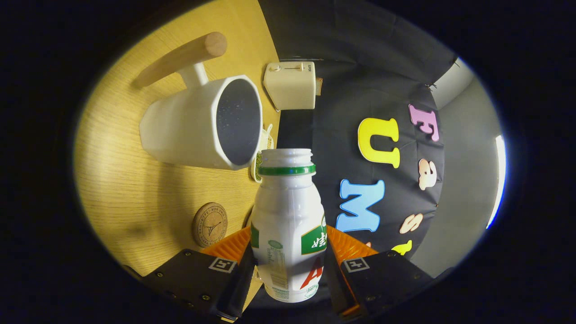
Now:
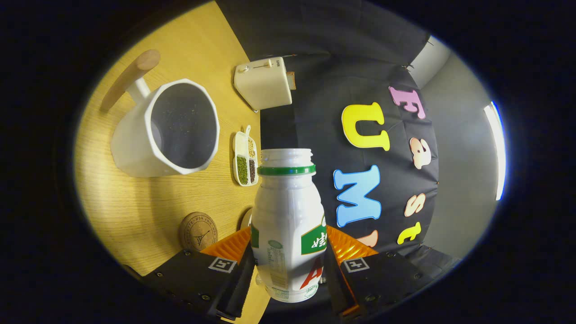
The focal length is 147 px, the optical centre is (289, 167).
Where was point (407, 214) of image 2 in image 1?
[402, 231]
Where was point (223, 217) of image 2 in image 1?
[235, 210]
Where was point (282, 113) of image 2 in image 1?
[301, 116]
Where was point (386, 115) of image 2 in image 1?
[401, 133]
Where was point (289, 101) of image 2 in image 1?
[312, 106]
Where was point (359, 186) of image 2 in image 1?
[363, 198]
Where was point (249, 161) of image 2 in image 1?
hidden
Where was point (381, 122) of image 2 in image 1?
[395, 139]
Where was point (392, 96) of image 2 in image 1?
[410, 115]
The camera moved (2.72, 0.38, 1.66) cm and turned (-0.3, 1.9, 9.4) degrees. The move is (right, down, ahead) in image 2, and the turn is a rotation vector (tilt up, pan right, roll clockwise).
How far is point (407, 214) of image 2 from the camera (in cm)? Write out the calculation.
Match in image 1: (402, 231)
Lens distortion: too large to triangulate
Depth by eye ~ 62.8 cm
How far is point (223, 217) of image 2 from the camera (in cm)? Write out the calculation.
Match in image 1: (235, 210)
Lens distortion: too large to triangulate
Depth by eye ~ 26.7 cm
